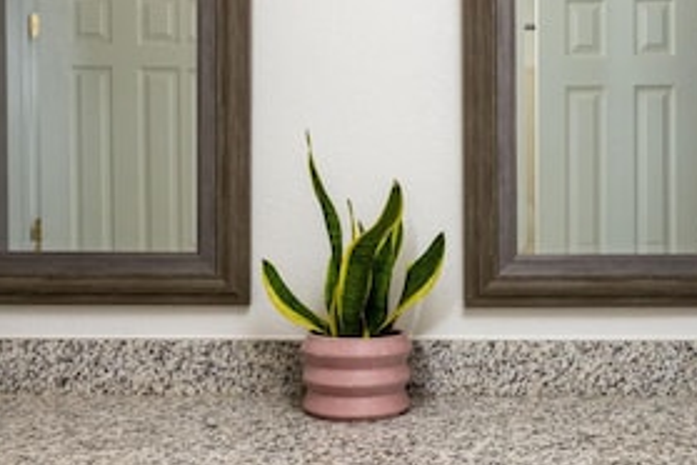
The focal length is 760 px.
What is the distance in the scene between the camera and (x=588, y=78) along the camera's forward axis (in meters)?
1.25

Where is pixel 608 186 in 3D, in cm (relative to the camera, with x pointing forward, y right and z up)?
(124, 42, 7)

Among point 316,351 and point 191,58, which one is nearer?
point 316,351

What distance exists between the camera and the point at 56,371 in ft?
3.97

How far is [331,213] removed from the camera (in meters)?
1.08

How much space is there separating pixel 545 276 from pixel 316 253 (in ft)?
1.22

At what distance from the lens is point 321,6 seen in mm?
1264

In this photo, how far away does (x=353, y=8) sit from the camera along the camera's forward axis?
126 cm

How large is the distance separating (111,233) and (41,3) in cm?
38

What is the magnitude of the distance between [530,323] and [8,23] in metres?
0.97

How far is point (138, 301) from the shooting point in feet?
4.00

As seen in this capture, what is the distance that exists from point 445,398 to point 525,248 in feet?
0.90

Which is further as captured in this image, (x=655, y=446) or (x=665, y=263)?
(x=665, y=263)

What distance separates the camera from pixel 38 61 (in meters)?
1.23

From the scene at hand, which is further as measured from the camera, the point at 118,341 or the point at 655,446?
the point at 118,341

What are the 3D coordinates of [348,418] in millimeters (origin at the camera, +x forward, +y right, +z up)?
(1042, -1, -259)

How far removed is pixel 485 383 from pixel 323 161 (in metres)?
0.45

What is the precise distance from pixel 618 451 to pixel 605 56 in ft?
2.13

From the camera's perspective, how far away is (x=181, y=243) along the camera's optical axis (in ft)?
4.04

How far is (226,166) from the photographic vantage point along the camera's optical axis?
1.23 meters

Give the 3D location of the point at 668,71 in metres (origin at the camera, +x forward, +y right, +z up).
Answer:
(1.24, 0.51, 0.26)
